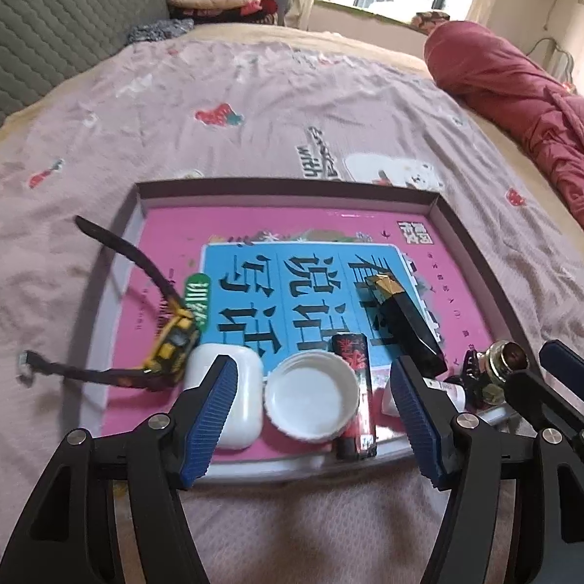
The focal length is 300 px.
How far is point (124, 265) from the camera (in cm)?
20.0
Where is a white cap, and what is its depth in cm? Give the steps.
Pixel: (312, 404)
Opposite edges: (264, 397), (359, 397)
Apparent span = 359 - 264 = 95 px
Real span ≈ 5.0 cm
Depth = focal length * real span / apparent span = 300 * 5.0 / 95 = 15.8 cm
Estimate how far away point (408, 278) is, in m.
0.25
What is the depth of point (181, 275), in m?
0.21
